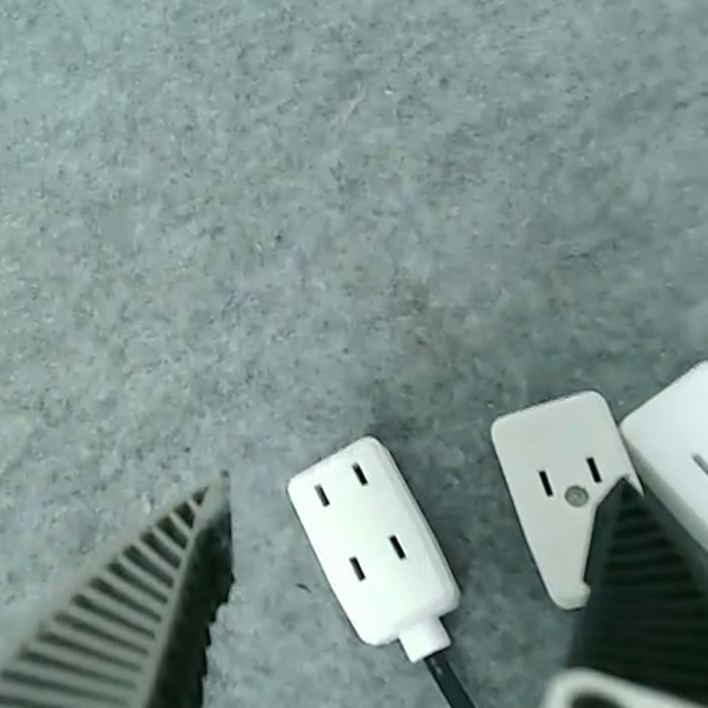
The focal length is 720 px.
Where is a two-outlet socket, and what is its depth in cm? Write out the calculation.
Position in the image: (373, 540)
Opposite edges: (328, 457), (431, 653)
Span in the image = √((431 − 328)² + (653 − 457)²) = 221 px
Actual span ≈ 5.4 cm
Distance from the camera = focal length × actual span / span in the image = 720 × 5.4 / 221 = 17.6 cm
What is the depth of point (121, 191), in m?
0.261
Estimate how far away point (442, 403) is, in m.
0.207
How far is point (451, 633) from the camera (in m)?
0.188
